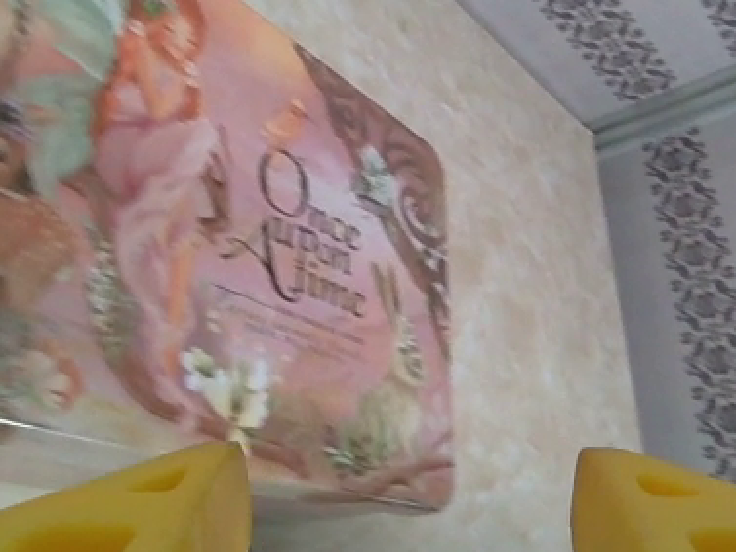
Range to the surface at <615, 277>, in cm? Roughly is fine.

Roughly 81 centimeters.

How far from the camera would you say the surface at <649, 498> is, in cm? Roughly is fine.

Estimated at 8 centimeters.

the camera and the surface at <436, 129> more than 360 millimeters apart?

yes

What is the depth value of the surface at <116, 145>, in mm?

The surface at <116, 145> sits about 235 millimeters away.

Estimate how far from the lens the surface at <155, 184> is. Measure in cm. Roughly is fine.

Roughly 24 centimeters.

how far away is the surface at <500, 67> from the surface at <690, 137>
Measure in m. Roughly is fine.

That's roughly 0.30 meters.

